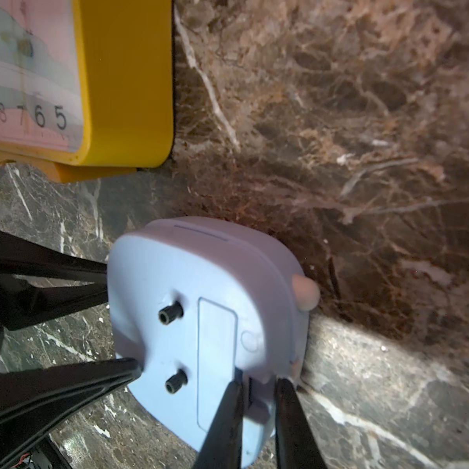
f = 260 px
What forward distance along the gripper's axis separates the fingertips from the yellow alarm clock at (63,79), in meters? About 0.080m.
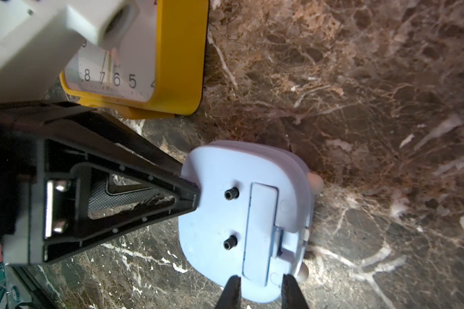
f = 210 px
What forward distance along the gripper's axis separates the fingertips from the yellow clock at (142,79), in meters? About 0.116m.
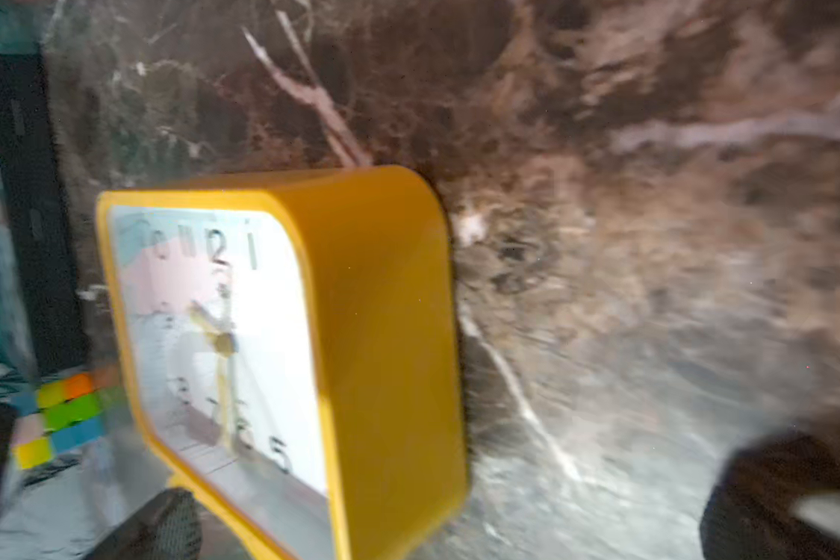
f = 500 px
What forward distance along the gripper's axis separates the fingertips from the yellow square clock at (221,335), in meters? About 0.068m.
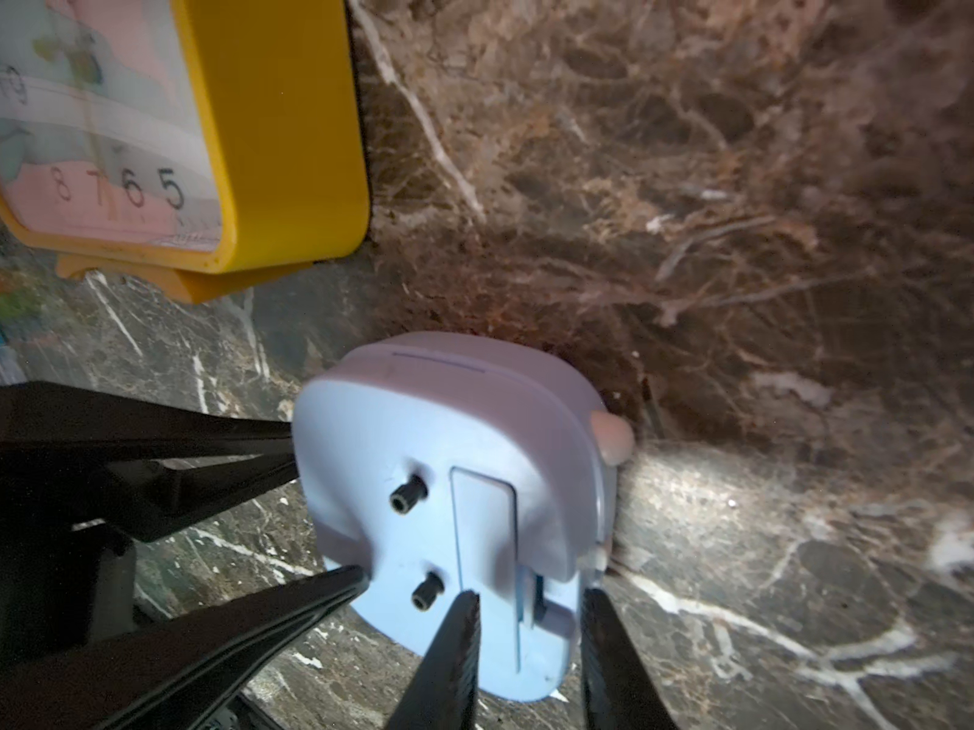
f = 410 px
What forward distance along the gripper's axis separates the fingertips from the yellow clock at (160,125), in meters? About 0.068m.
